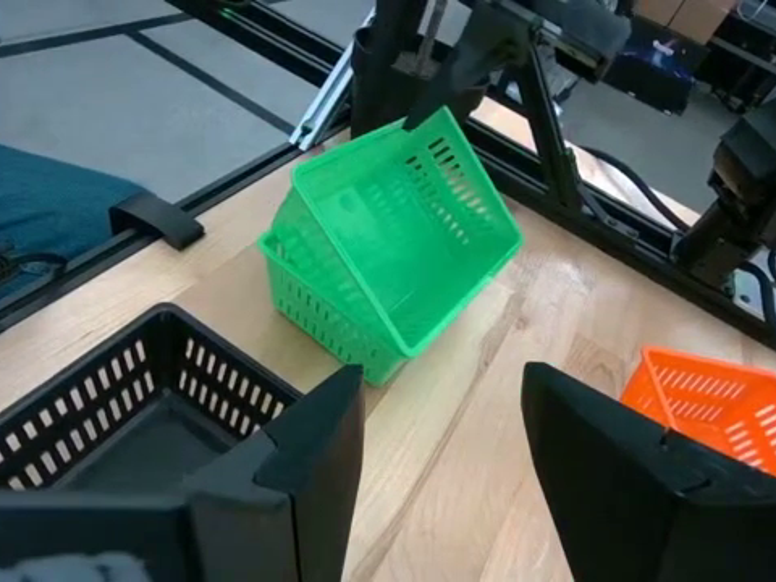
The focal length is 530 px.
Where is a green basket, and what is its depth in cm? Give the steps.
Position in the image: (392, 240)
Endpoints: (299, 324), (468, 145)
Size in pixels = sqrt((468 - 299)**2 + (324 - 145)**2) = 246 px
Actual size ~ 16.2 cm
Depth = focal length * actual size / size in pixels = 530 * 16.2 / 246 = 34.9 cm
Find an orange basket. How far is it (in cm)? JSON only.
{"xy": [721, 401], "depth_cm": 35.9}
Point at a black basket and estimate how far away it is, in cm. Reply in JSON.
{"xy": [143, 450], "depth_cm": 25.6}
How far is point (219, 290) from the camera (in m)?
0.337
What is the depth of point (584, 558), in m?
0.080
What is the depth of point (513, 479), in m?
0.304
